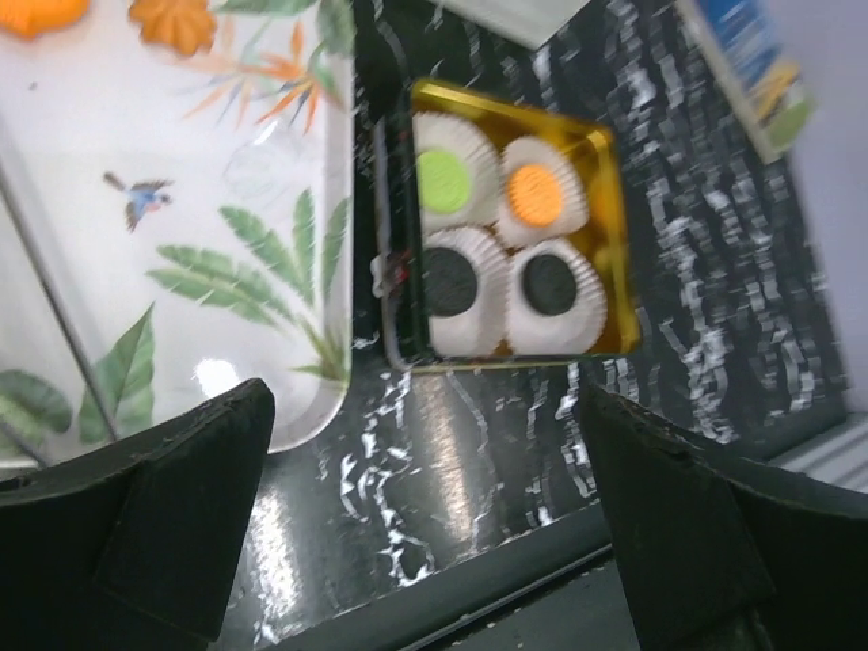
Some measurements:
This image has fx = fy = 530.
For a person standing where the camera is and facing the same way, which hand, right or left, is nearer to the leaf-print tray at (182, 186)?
left
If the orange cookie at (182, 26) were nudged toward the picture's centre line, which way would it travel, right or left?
right
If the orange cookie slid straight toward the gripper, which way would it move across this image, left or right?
right
